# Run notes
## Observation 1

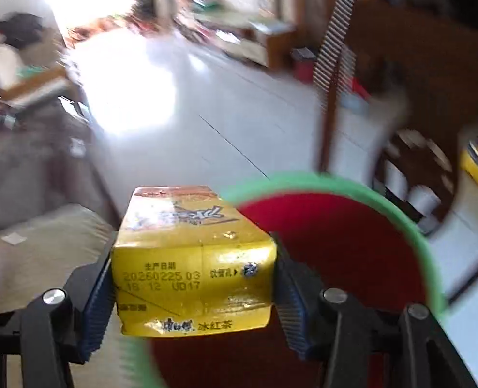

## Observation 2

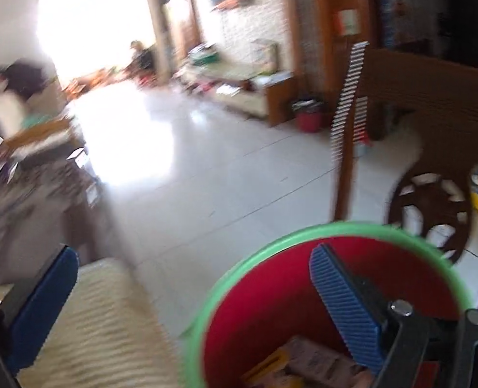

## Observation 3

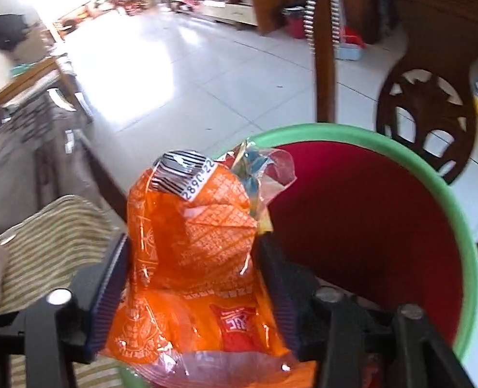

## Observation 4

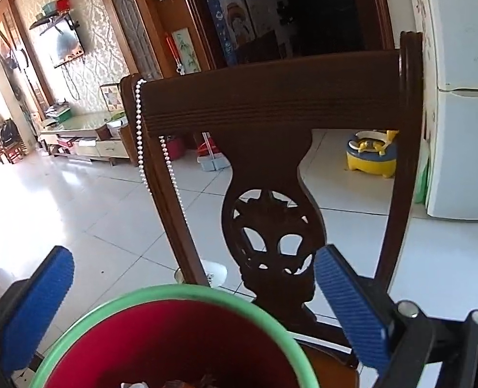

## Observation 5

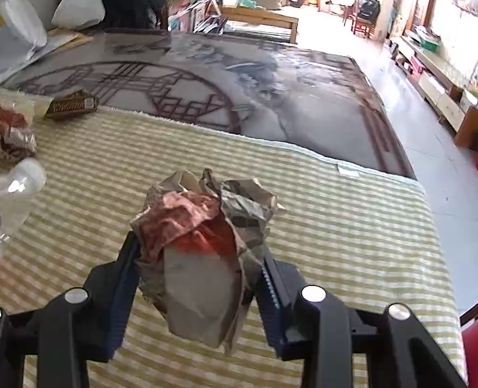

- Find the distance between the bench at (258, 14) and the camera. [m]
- 1.77 m
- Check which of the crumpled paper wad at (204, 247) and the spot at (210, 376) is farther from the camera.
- The spot at (210, 376)
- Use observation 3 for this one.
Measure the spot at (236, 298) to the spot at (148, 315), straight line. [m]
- 0.03 m
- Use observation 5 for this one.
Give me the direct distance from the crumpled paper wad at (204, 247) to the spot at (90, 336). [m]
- 0.04 m
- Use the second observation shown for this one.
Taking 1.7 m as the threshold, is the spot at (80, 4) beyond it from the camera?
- Yes
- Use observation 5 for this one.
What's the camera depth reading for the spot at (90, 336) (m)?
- 0.06 m
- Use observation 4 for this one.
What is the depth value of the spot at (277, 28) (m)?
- 2.78 m
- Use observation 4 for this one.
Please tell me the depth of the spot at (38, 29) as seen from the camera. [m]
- 2.46 m
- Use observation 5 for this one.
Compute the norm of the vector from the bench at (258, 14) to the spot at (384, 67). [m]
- 2.01 m
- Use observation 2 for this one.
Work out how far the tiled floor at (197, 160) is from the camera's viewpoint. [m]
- 2.21 m
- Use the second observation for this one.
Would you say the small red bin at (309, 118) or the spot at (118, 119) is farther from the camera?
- The spot at (118, 119)
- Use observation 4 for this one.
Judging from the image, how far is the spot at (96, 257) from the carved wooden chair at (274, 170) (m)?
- 1.52 m
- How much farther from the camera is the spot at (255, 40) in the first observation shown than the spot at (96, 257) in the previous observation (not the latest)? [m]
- 0.81 m
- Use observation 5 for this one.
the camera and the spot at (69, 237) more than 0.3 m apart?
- No
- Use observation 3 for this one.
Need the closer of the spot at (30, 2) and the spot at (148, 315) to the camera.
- The spot at (148, 315)
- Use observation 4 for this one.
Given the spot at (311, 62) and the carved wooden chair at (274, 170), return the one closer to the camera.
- The spot at (311, 62)
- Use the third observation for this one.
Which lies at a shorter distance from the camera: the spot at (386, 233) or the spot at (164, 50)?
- The spot at (386, 233)
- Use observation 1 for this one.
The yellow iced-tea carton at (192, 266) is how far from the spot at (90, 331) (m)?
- 0.04 m
